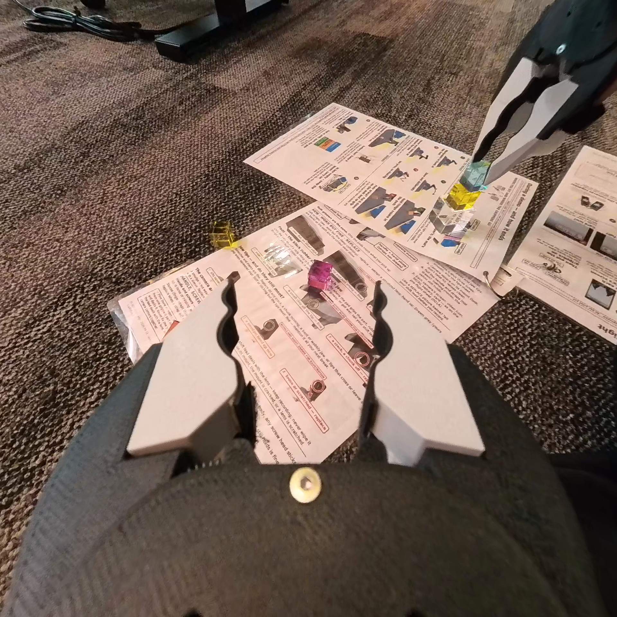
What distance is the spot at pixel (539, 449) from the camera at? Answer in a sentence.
The depth of the spot at pixel (539, 449) is 0.060 m.
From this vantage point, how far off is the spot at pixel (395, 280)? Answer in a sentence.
The estimated depth of the spot at pixel (395, 280) from the camera is 0.340 m.
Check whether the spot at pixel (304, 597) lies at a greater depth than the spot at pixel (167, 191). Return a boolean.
False
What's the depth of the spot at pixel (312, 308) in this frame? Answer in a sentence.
The distance from the camera to the spot at pixel (312, 308) is 0.316 m.
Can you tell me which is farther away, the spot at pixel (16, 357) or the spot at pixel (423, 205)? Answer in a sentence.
Seen from the camera, of the spot at pixel (16, 357) and the spot at pixel (423, 205) the further one is the spot at pixel (423, 205).
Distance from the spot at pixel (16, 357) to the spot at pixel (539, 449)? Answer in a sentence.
The spot at pixel (539, 449) and the spot at pixel (16, 357) sit about 0.426 m from each other.
